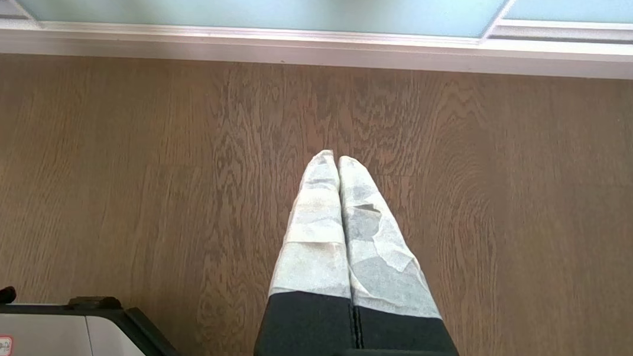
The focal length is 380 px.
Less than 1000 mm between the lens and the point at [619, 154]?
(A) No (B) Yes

B

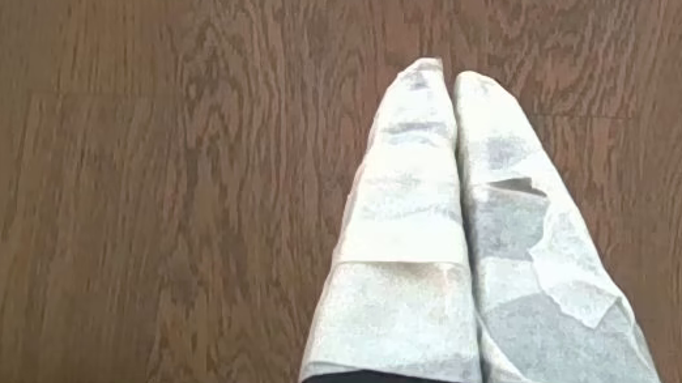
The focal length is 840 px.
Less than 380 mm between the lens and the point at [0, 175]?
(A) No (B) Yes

A

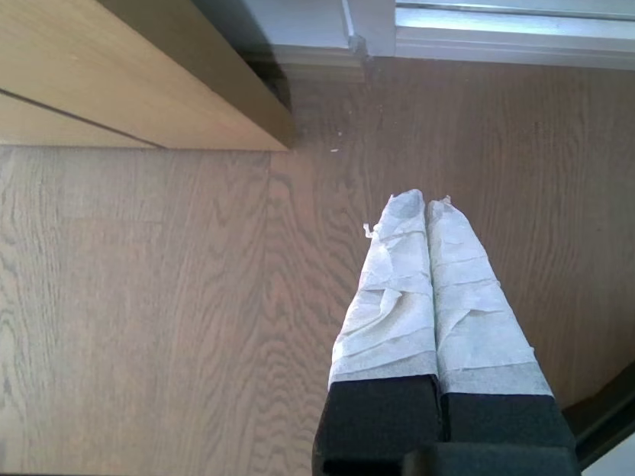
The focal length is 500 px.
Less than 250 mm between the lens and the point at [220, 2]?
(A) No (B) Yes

A

